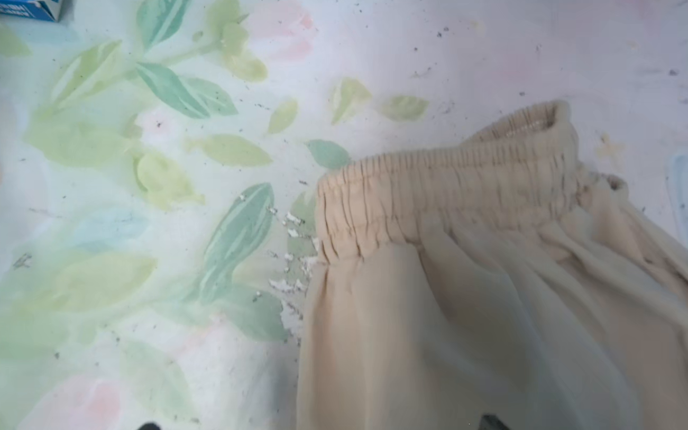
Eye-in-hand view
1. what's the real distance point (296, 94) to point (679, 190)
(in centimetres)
Roughly 24.4 centimetres.
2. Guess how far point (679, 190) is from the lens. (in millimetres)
Looks like 244 millimetres.
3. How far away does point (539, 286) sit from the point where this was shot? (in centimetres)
Maybe 18.4 centimetres.
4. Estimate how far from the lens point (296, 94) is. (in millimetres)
Estimated at 201 millimetres.
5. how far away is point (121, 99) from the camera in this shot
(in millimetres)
It's about 179 millimetres away.
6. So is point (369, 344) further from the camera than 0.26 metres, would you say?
No.
